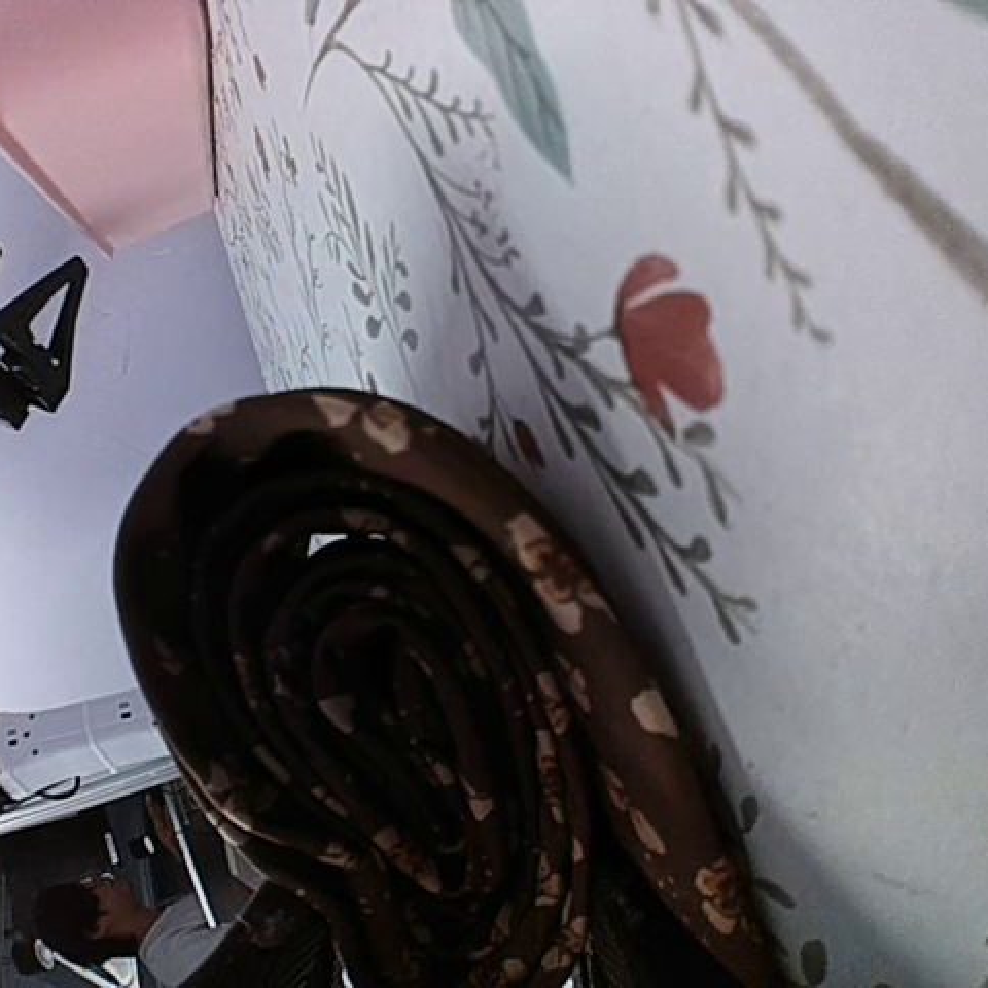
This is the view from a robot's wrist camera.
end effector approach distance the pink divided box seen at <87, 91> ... 0.194 m
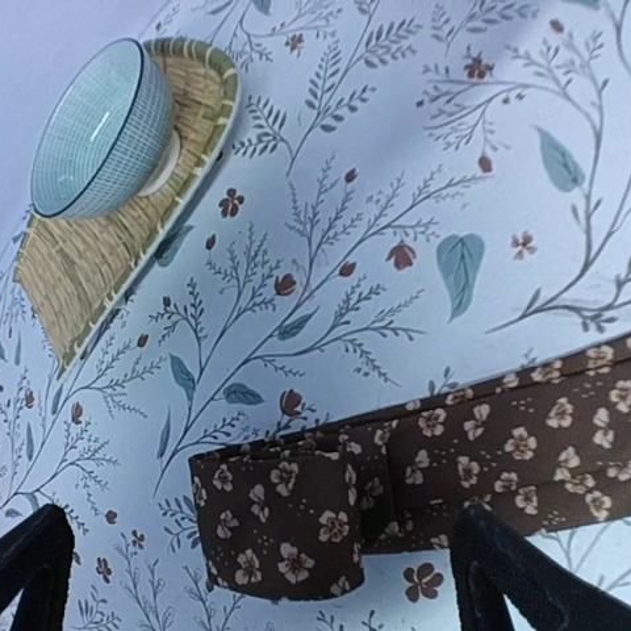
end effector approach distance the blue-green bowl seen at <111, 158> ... 0.141 m
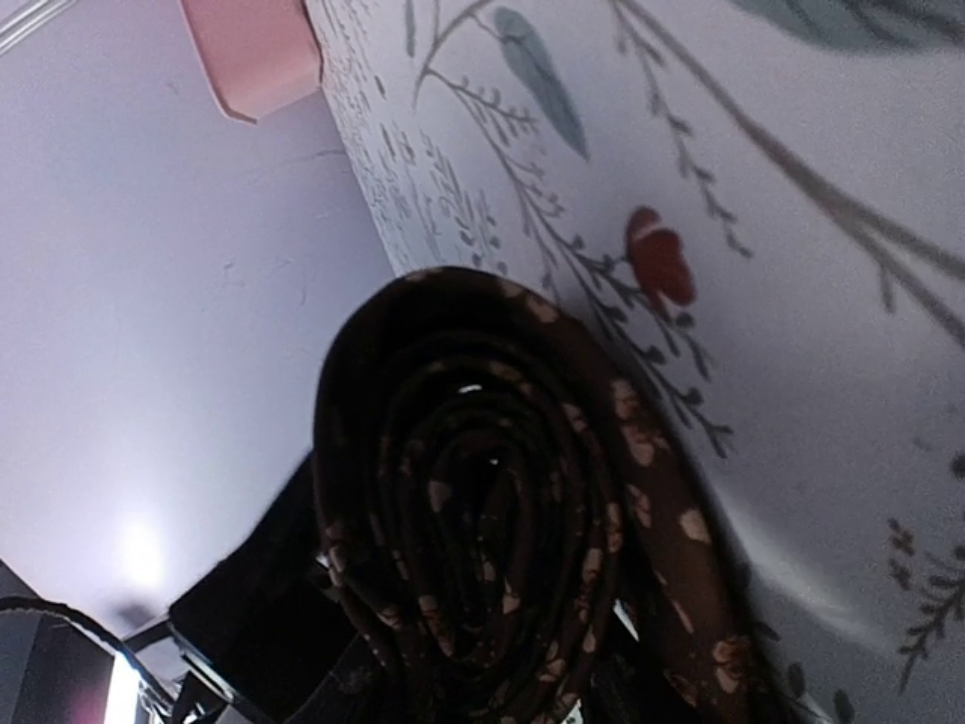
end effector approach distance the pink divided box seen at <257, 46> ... 0.300 m
